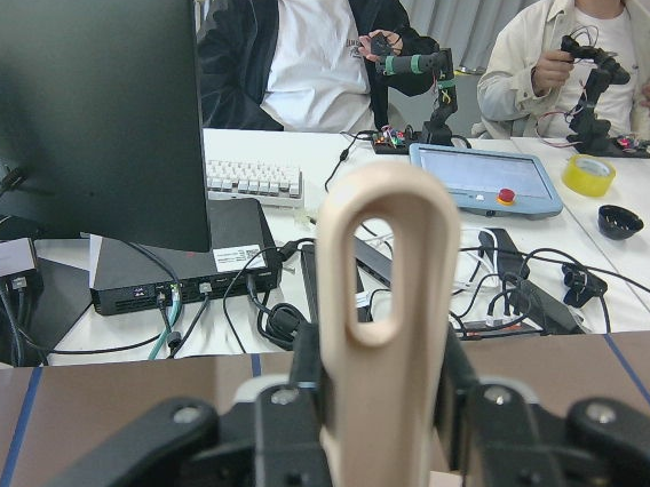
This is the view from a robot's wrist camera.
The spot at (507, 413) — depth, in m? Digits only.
0.103

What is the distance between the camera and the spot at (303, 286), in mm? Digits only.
820

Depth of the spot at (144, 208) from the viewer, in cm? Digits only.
61.8

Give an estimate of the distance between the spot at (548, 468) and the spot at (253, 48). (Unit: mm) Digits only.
1429

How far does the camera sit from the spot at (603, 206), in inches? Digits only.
41.9

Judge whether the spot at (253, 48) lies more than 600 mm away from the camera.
Yes

